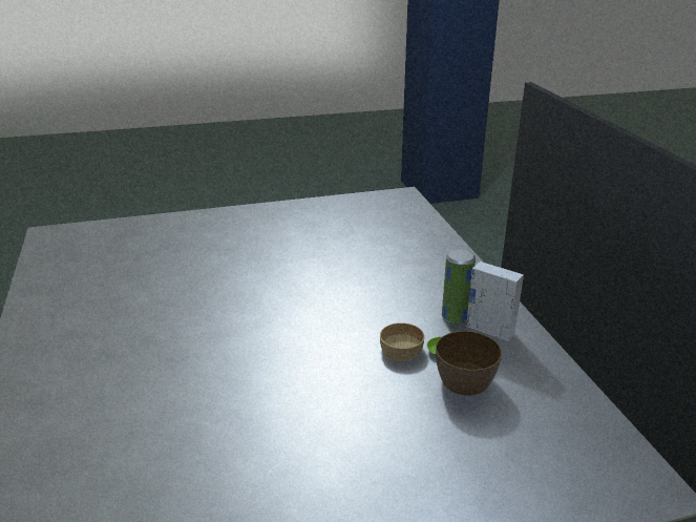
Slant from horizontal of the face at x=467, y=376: 84 degrees
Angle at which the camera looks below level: 29 degrees
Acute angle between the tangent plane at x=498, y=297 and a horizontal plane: 90 degrees
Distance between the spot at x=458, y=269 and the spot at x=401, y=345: 6.6 inches
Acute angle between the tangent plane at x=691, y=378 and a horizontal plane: 90 degrees
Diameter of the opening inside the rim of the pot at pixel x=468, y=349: 4.1 inches
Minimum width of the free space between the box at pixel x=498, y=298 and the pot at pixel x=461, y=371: 3.5 inches
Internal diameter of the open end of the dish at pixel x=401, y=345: 2.9 inches
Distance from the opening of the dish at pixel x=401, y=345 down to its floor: 0.9 inches
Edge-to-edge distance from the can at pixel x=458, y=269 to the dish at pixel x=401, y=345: 3.2 inches
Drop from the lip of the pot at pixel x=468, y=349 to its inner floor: 2.2 inches
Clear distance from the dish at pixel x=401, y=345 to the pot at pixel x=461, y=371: 1.8 inches
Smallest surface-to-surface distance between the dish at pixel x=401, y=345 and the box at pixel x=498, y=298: 4.0 inches
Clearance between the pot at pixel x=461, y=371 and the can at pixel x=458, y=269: 4.3 inches
